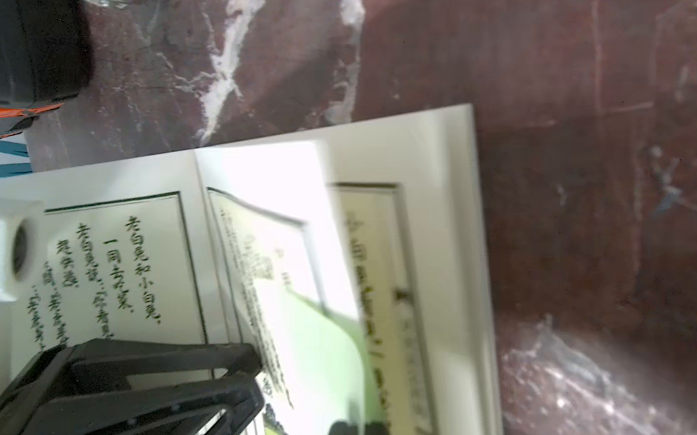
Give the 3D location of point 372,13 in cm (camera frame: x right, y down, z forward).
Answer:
(0.7, -5.5, 12.2)

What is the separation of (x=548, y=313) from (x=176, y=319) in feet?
0.593

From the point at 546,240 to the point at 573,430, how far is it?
0.146ft

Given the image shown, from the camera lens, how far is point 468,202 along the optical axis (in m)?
0.112

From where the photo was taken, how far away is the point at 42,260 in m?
0.182

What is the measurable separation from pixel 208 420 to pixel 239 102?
0.413ft

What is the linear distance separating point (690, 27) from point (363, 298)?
0.104 metres

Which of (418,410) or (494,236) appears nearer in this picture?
(494,236)

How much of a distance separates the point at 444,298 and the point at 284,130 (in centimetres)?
8.5

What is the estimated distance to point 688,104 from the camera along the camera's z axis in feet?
0.250

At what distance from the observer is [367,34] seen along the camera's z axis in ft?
0.414

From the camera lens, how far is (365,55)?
12.8cm

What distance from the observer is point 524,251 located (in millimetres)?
105

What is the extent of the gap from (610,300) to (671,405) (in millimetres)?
22

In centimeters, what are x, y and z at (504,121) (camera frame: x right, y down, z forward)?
(3.7, -2.2, 10.2)

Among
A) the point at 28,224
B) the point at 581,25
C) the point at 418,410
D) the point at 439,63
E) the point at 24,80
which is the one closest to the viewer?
the point at 581,25

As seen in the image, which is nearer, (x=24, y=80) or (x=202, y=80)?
(x=202, y=80)

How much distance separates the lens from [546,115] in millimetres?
95

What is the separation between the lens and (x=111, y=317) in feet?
0.733

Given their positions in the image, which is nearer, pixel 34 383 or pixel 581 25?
pixel 581 25

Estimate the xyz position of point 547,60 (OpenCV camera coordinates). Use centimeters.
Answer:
(4.3, -3.2, 9.2)

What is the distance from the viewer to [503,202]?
0.350ft

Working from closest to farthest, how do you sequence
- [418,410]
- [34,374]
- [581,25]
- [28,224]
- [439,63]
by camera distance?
[581,25] → [439,63] → [418,410] → [28,224] → [34,374]
